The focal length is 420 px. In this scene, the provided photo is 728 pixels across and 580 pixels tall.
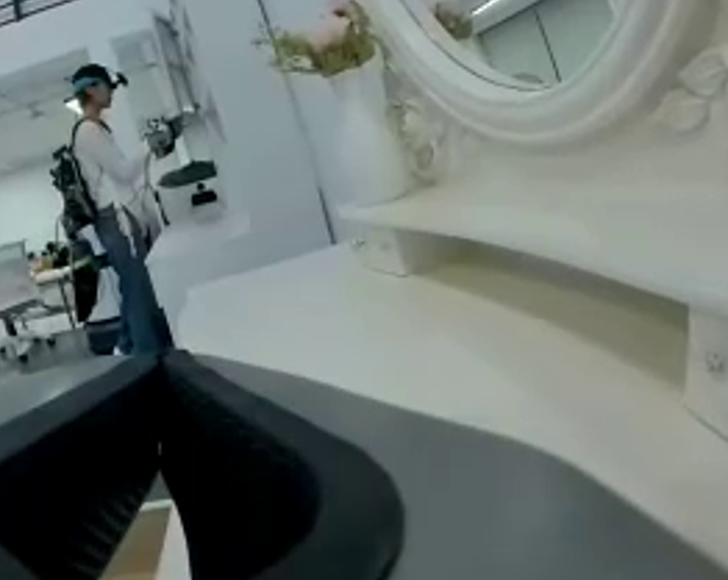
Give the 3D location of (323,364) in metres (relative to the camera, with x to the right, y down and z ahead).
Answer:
(-0.036, 0.072, 0.433)

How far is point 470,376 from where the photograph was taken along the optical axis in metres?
0.362

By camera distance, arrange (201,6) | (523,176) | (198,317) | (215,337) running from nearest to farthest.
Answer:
(523,176) < (215,337) < (198,317) < (201,6)

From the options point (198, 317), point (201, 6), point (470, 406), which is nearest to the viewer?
point (470, 406)

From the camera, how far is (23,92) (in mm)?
2630

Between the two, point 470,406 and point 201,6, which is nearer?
point 470,406

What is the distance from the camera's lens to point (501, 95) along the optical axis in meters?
0.448

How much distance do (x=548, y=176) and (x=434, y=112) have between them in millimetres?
187

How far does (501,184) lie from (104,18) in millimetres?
3428

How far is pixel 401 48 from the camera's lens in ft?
1.762

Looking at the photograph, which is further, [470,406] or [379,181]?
[379,181]

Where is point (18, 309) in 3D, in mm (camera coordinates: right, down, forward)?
(-2297, 307, 2329)

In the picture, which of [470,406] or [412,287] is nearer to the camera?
[470,406]

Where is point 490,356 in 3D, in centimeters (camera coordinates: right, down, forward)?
(10.2, 5.5, 38.0)

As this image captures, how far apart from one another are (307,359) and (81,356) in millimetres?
2680

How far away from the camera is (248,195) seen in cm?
124.4

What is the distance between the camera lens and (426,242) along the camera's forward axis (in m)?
0.583

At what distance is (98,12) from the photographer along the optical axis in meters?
2.348

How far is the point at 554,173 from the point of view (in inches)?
16.81

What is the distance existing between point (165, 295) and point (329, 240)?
1.780ft

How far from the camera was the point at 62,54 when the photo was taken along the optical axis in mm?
2331

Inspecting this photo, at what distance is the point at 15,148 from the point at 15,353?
2953 mm

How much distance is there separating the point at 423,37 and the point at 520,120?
197 millimetres
